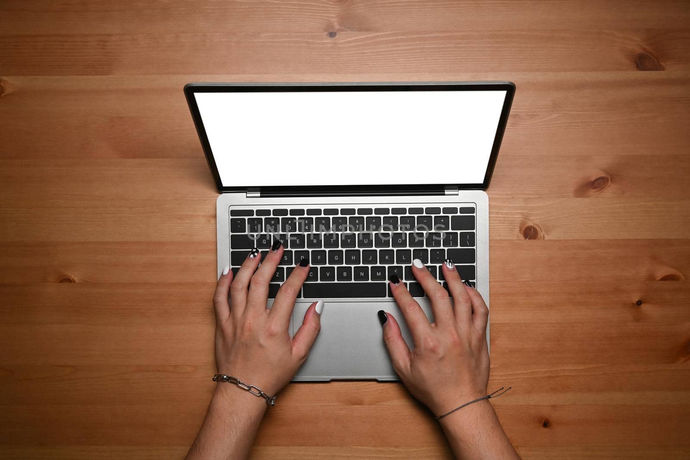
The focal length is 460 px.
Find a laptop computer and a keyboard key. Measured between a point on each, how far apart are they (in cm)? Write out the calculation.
Laptop computer: at (352, 194), depth: about 51.6 cm
Keyboard key: at (344, 290), depth: about 51.0 cm
Offset in the image plane: about 10.7 cm
Depth offset = 51.6 - 51.0 = 0.6 cm
Straight-line distance = sqrt(offset in the image plane^2 + depth offset^2) = sqrt(10.7^2 + 0.6^2) = 10.7 cm
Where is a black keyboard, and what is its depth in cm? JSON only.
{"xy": [358, 245], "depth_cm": 51.1}
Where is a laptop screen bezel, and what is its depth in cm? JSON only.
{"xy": [350, 87], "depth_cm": 40.8}
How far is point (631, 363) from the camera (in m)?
0.524
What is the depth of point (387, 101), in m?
0.432
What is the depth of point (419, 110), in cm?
44.3
